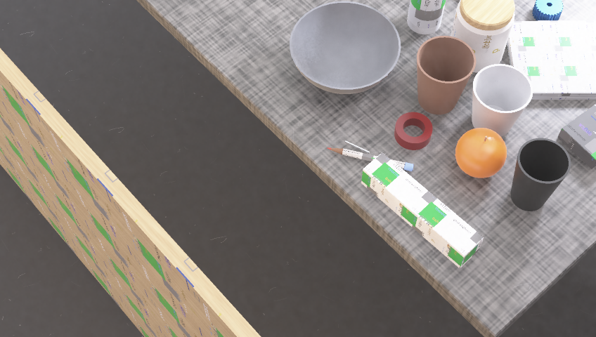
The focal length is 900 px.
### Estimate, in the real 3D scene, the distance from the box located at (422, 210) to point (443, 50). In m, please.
0.25 m

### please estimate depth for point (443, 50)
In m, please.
1.32 m

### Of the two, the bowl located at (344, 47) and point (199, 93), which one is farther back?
point (199, 93)

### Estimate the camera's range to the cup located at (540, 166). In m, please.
1.25 m

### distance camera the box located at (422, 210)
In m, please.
1.22 m

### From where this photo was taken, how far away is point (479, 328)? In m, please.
1.20 m

